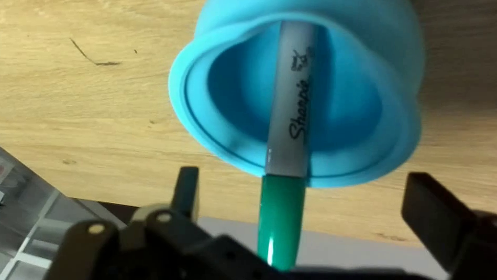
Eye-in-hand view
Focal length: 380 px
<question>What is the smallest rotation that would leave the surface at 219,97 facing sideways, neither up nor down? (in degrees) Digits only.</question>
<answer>7</answer>
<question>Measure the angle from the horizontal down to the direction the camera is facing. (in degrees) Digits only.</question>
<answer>33</answer>
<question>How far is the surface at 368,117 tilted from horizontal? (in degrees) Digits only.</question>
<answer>70</answer>
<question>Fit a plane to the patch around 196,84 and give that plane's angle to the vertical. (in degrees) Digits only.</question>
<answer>48</answer>
